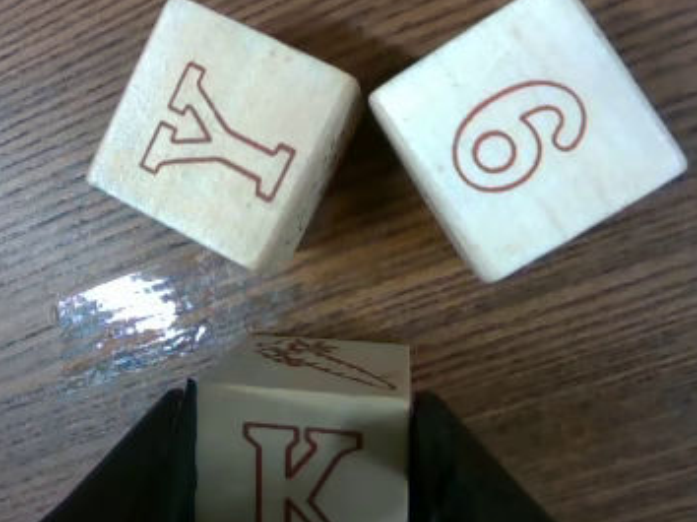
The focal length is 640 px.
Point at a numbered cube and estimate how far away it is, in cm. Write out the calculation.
Position in the image: (520, 123)
Endpoints: (423, 195), (625, 69)
Span in the image = sqrt((625 - 423)^2 + (195 - 69)^2) = 238 px
True span: about 3.0 cm
Distance = focal length * true span / span in the image = 640 * 3.0 / 238 = 8.1 cm
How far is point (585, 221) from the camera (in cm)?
8.1
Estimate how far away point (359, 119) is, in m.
0.110
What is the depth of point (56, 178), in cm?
12.6
